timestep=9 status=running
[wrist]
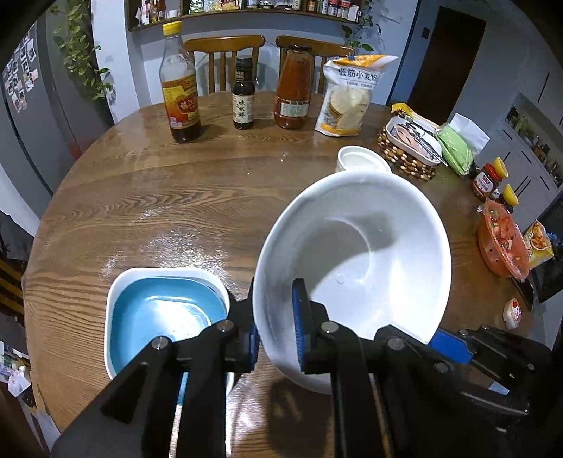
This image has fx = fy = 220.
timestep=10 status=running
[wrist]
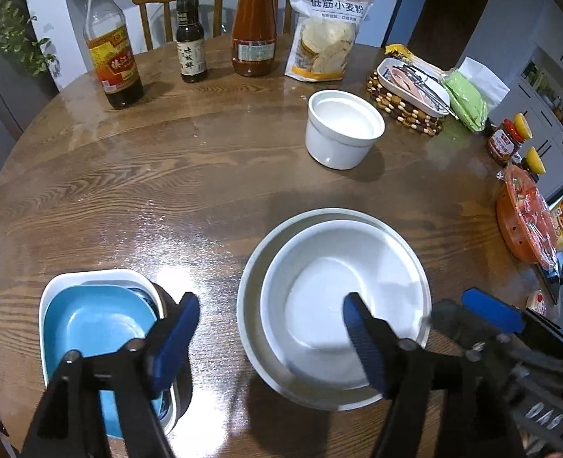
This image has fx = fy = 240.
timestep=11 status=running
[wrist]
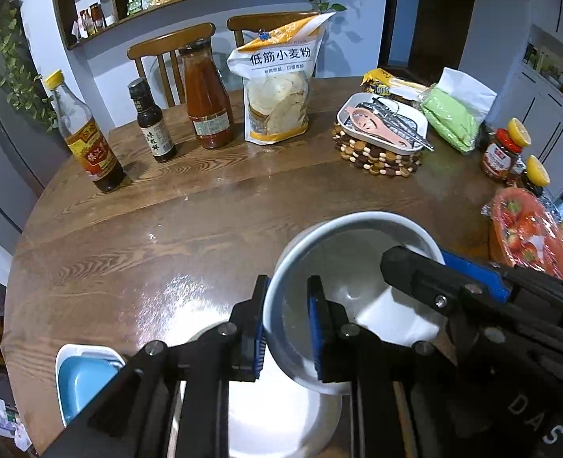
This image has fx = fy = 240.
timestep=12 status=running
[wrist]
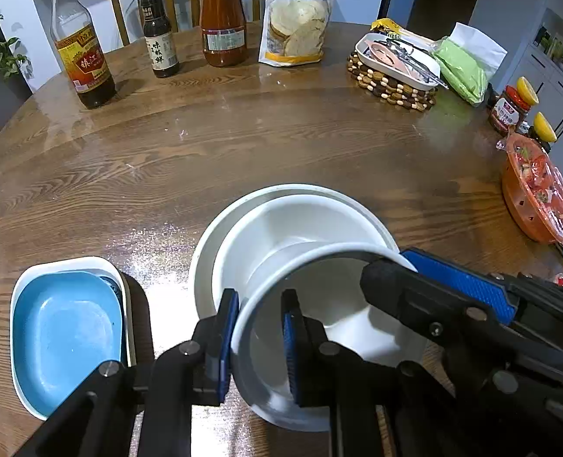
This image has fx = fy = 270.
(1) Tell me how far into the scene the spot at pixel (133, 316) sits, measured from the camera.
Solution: Approximately 191 mm
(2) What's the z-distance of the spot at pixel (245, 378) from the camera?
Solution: Approximately 85 mm
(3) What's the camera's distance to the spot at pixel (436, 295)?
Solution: Approximately 70 mm
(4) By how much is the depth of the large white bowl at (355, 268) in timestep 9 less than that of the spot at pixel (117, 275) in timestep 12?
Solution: 43 mm
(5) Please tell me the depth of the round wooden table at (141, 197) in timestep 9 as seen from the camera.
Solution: Approximately 289 mm
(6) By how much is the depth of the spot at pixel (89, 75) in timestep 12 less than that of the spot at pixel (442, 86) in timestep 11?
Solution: 64 mm
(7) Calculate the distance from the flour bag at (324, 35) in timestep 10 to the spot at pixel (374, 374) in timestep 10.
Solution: Approximately 398 mm
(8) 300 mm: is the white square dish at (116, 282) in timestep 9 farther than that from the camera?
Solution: No
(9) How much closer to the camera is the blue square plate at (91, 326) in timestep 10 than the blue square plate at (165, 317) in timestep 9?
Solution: 41 mm
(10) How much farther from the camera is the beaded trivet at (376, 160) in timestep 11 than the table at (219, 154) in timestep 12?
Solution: 54 mm
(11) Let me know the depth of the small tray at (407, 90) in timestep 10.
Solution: Approximately 323 mm
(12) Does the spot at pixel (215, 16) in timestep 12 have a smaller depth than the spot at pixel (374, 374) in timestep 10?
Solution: No
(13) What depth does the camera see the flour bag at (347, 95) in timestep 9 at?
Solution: Approximately 346 mm
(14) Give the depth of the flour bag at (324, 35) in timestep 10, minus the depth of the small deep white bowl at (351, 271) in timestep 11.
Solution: 149 mm
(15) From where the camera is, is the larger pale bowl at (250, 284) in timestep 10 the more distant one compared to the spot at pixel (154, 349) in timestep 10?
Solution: Yes
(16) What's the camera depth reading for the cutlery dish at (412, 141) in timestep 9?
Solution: Approximately 389 mm
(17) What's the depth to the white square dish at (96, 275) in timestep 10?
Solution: Approximately 158 mm
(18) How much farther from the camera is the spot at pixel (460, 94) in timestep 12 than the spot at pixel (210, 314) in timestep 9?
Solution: 201 mm
